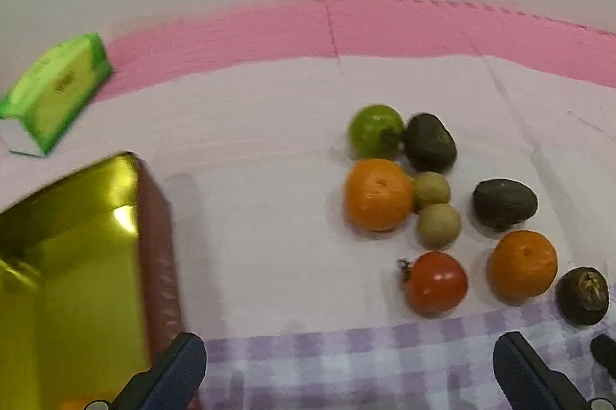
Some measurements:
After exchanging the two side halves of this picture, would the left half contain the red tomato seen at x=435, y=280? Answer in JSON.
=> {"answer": "yes"}
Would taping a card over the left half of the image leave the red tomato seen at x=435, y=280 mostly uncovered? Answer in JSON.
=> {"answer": "yes"}
